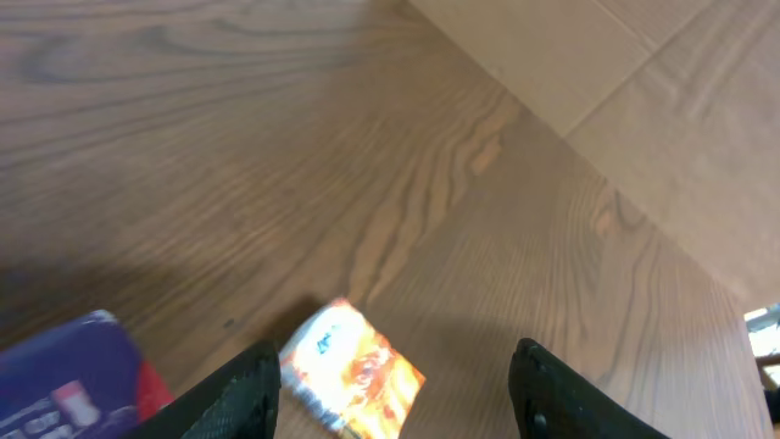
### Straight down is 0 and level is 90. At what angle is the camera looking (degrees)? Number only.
48

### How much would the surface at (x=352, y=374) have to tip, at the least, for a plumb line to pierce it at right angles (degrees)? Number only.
4

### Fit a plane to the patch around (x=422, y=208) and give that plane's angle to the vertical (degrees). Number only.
90

